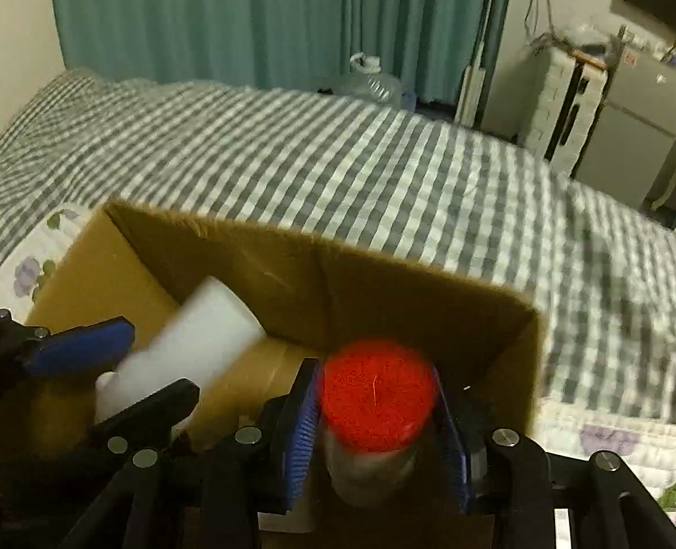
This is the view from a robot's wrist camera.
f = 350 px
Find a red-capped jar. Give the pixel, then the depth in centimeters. (377, 402), 9.7 cm
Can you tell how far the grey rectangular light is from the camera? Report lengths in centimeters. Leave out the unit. Not in this picture.
